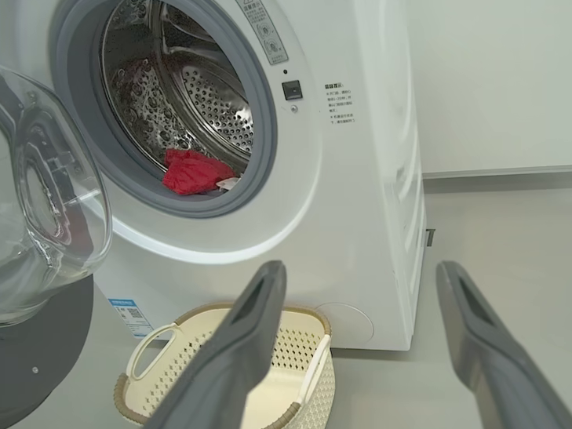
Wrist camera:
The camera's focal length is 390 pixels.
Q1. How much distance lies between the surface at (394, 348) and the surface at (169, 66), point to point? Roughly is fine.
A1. 26 inches

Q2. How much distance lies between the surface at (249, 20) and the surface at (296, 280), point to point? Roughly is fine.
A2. 13 inches

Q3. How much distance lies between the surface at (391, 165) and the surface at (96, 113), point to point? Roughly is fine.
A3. 17 inches

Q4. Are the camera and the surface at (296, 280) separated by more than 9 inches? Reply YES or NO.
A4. YES

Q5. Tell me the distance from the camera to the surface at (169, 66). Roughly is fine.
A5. 32 inches

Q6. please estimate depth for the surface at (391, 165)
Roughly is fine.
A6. 19 inches

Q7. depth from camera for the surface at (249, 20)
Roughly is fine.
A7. 18 inches

